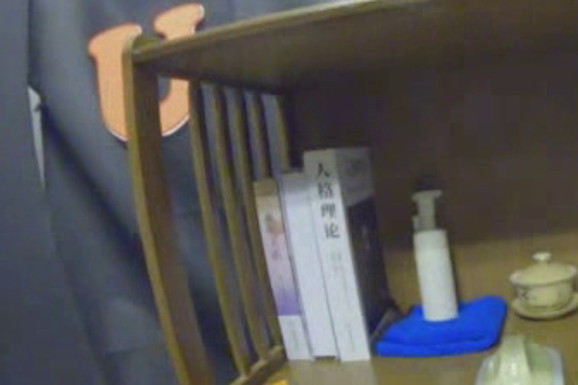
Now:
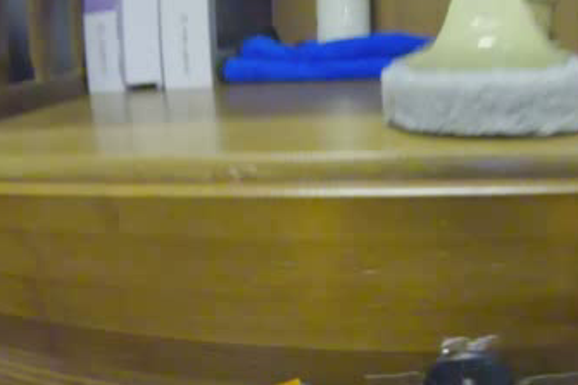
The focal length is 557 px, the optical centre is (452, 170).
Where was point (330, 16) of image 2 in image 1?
[430, 297]
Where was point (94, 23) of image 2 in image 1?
[286, 320]
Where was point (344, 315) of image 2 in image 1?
out of view
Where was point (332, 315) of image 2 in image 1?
out of view
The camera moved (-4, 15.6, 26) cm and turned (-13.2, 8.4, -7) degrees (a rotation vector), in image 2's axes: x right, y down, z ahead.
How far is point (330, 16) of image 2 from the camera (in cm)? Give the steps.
Match in image 1: (430, 297)
Lens distortion: too large to triangulate
Depth ~ 43.0 cm
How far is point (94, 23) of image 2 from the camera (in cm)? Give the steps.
Match in image 1: (286, 320)
Lens distortion: too large to triangulate
Depth ~ 33.3 cm
